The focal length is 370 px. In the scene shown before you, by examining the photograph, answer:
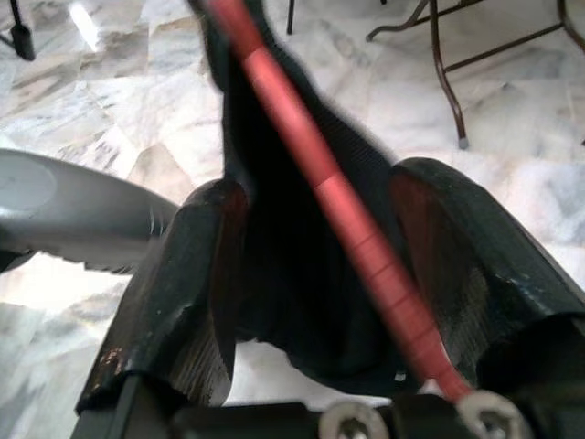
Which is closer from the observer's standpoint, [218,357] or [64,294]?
[218,357]

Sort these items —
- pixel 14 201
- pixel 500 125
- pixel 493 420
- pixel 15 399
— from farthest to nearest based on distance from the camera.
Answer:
pixel 500 125
pixel 15 399
pixel 14 201
pixel 493 420

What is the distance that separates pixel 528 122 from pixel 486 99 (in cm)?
13.9

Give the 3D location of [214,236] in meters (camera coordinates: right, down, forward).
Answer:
(-0.014, 0.004, 0.065)

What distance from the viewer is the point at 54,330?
0.958 meters

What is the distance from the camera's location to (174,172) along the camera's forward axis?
118.0 cm

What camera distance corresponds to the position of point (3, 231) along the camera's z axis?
31.2 cm

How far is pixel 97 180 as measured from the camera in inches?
14.39

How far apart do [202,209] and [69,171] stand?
1.135 ft

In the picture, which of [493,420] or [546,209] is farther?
[546,209]

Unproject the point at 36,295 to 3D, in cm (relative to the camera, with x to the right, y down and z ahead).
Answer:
(-71.6, 22.2, 102.5)

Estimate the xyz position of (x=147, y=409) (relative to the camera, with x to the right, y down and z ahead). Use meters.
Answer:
(-0.024, 0.032, 0.062)

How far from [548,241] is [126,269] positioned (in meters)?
0.895

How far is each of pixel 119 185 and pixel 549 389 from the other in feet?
1.305

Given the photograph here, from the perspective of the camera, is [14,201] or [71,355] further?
[71,355]

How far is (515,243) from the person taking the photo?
62 mm

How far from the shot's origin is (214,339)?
0.064 metres

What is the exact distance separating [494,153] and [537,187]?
0.140 m

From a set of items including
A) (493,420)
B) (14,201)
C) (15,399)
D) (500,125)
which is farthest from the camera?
(500,125)

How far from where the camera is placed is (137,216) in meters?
0.385

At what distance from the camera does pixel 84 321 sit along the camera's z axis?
3.136 feet

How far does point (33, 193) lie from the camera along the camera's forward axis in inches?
12.78

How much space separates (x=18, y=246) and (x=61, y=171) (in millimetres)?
76
